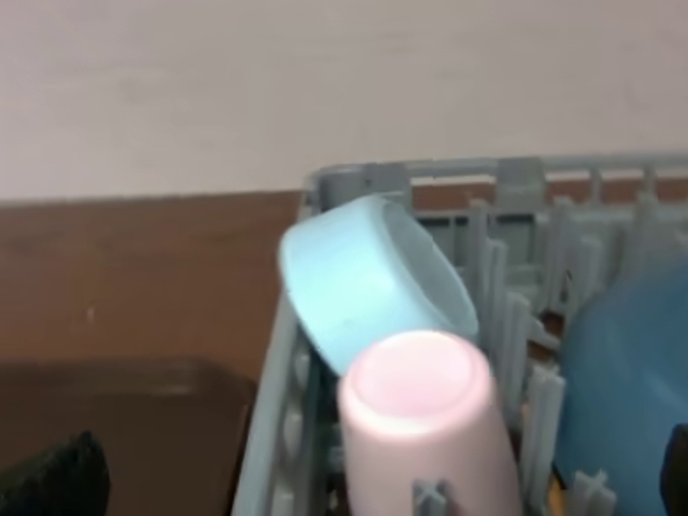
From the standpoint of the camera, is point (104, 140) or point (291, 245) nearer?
point (291, 245)

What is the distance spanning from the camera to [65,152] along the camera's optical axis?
608 millimetres

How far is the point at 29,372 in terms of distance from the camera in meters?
0.369

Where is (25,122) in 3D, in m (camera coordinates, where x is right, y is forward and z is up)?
(-0.322, 0.594, 0.137)

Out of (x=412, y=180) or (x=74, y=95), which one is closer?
(x=412, y=180)

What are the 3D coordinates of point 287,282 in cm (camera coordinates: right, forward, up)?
(-2.5, 26.2, -1.1)

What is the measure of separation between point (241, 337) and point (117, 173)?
1.009 feet

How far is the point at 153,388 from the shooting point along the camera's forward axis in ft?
1.172

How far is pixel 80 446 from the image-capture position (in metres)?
0.089

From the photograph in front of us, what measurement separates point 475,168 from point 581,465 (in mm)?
231

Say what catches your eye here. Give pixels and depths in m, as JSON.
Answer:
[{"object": "pinkish-white cup", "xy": [421, 430], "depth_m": 0.188}, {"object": "small light-blue bowl", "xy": [377, 272], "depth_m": 0.251}]

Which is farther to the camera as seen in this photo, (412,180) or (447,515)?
(412,180)

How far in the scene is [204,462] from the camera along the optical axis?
1.006ft

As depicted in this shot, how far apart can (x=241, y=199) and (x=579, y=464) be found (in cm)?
45.8

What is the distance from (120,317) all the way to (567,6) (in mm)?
475

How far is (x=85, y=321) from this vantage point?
1.409ft

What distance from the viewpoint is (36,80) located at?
57.4 centimetres

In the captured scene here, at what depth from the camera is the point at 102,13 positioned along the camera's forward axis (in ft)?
1.779
